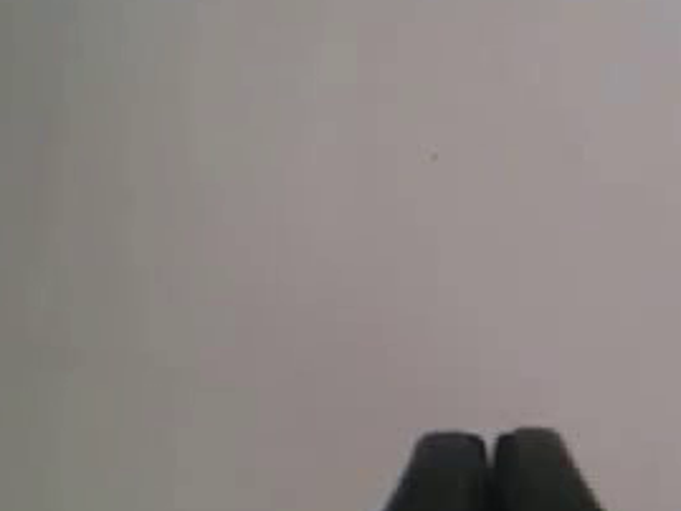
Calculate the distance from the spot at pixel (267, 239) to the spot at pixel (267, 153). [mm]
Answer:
About 56mm, straight-line.
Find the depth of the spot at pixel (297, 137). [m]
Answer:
About 0.794m from the camera.
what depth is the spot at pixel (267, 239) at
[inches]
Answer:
31.9in from the camera.
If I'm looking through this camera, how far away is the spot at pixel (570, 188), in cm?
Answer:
About 75.0cm from the camera.
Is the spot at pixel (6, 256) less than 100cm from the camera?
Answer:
yep
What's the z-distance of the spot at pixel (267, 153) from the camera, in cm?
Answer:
The spot at pixel (267, 153) sits about 80.1cm away.
